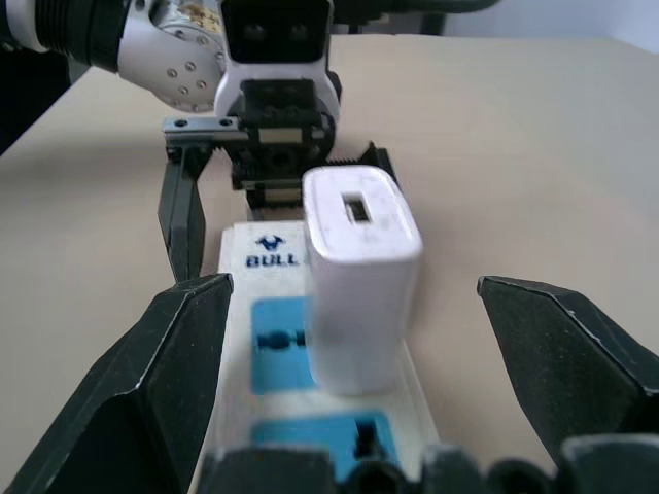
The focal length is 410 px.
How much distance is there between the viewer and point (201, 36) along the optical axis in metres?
0.224

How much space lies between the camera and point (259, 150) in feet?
0.623

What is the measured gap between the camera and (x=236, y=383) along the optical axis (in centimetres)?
11.9

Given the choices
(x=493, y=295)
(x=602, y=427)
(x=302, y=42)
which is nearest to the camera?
(x=602, y=427)

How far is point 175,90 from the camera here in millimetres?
242

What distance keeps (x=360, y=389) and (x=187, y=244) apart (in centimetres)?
9.0

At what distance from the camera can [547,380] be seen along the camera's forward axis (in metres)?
0.075

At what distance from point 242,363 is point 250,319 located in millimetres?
16

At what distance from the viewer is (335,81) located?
8.98 inches

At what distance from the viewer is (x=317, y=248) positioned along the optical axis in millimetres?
92

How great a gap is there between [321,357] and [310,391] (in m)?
0.014

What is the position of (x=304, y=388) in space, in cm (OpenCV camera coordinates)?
(-0.6, 4.0, 11.4)

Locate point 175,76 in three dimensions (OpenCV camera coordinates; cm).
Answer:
(-8.7, -10.0, 23.5)

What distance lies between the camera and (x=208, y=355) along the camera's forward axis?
0.085 m

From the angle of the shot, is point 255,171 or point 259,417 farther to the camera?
point 255,171

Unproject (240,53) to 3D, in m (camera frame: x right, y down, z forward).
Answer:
(-0.036, -0.084, 0.174)

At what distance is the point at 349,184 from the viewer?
0.112 meters

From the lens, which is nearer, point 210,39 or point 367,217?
point 367,217

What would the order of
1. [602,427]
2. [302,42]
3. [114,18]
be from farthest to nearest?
[114,18], [302,42], [602,427]

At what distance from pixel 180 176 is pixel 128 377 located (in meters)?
0.134

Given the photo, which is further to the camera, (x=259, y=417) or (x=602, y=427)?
(x=259, y=417)

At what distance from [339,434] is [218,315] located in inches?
1.75

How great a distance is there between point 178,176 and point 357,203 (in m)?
0.102
